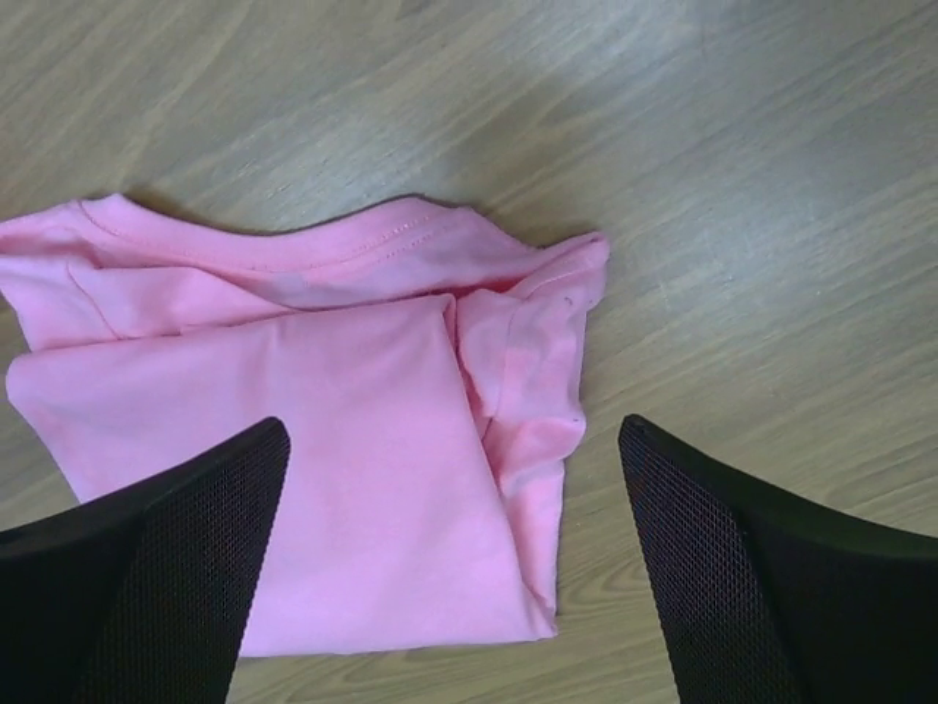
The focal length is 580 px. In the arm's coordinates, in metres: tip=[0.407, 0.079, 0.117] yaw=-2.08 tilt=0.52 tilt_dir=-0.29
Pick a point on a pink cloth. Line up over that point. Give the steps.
Pink cloth: at (408, 338)
Spot straight below the gripper: (477, 347)
Gap right in the picture ≈ -0.026 m
Gap up in the picture ≈ 0.003 m
Picture right, in the arm's axes = (cos(yaw), sin(yaw)) = (cos(-2.08), sin(-2.08)) = (-0.487, -0.873)
Picture up, in the arm's axes = (-sin(yaw), cos(yaw)) = (0.873, -0.487)
Move = gap right × picture right + gap up × picture up = -0.026 × (-0.487, -0.873) + 0.003 × (0.873, -0.487) = (0.015, 0.021) m
New position = tip + move = (0.407, 0.079) + (0.015, 0.021) = (0.422, 0.100) m
Distance to move = √(0.015² + 0.021²) = 0.026 m
Lined up to begin with (within 0.02 m)? 0.026 ≥ 0.02, so no
